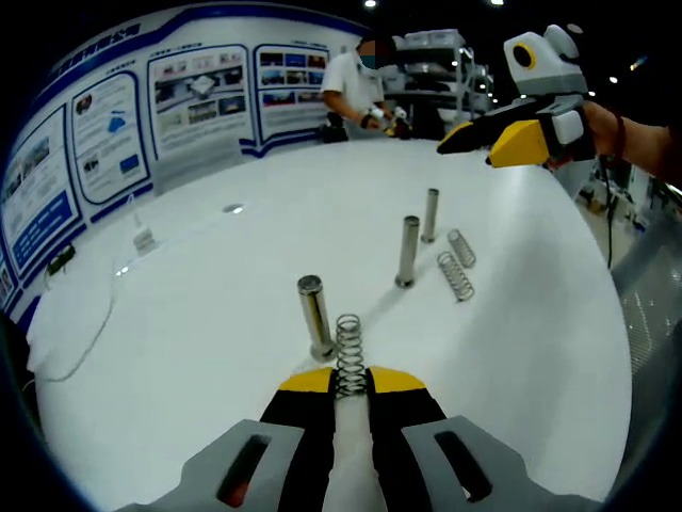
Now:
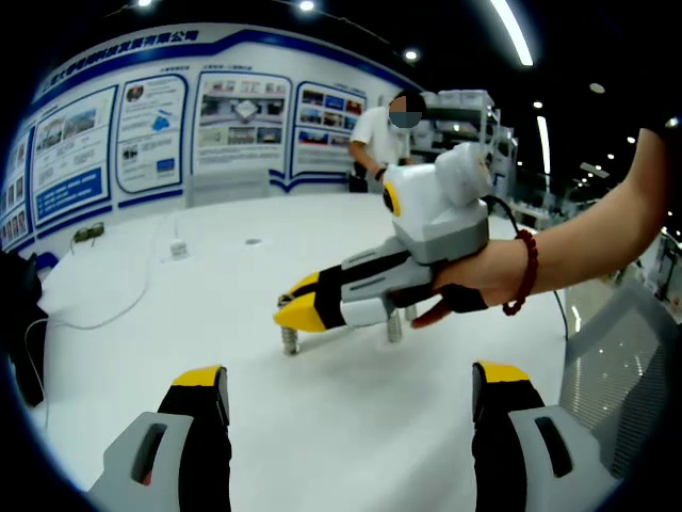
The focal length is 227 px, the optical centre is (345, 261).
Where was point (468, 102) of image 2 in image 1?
[437, 42]
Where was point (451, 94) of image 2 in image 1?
[418, 35]
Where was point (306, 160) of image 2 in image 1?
[275, 122]
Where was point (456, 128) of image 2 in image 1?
[425, 69]
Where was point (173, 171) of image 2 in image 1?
[138, 167]
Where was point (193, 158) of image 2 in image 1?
[156, 148]
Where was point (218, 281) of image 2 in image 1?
[195, 266]
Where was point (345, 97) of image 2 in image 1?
[306, 53]
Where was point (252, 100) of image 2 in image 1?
[207, 75]
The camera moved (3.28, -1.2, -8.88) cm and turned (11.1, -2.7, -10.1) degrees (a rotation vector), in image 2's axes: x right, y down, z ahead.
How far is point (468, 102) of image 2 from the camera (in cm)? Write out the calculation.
In image 1: (437, 42)
Lens distortion: too large to triangulate
Depth ≈ 172.6 cm
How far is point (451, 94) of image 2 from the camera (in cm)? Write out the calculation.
In image 1: (418, 35)
Lens distortion: too large to triangulate
Depth ≈ 185.5 cm
